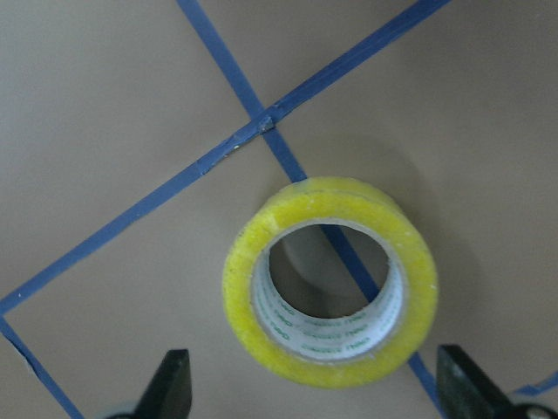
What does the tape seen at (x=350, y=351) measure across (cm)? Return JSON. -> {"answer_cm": 11.3}
